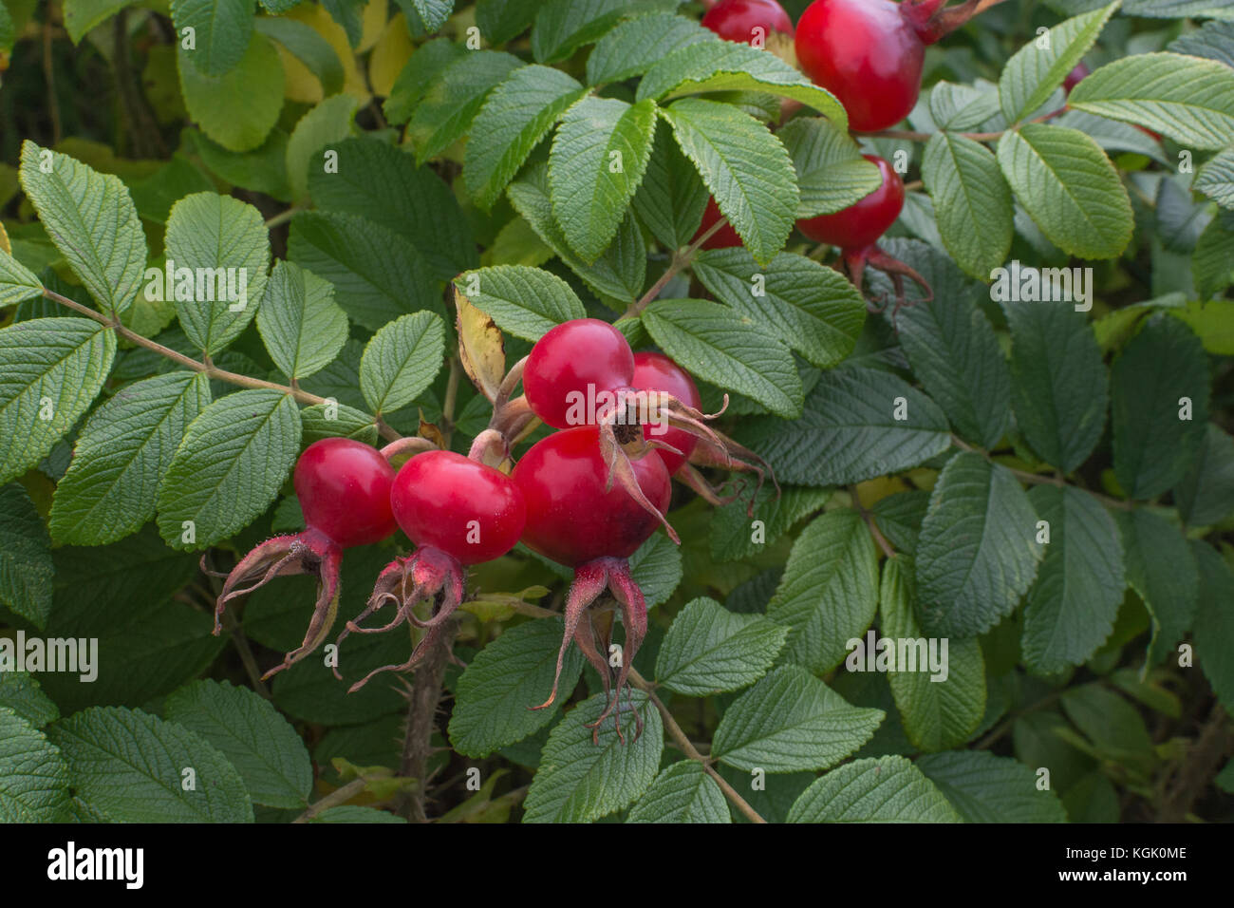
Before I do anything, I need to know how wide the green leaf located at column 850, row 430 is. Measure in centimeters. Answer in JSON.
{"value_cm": 2.1}
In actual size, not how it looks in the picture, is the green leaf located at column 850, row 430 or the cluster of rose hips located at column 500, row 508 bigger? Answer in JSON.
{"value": "cluster of rose hips"}
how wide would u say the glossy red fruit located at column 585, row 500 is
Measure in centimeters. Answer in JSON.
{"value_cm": 2.3}
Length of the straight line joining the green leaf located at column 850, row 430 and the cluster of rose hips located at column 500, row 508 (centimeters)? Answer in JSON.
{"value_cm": 9.2}
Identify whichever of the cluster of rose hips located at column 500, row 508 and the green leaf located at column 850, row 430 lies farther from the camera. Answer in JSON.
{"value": "green leaf"}
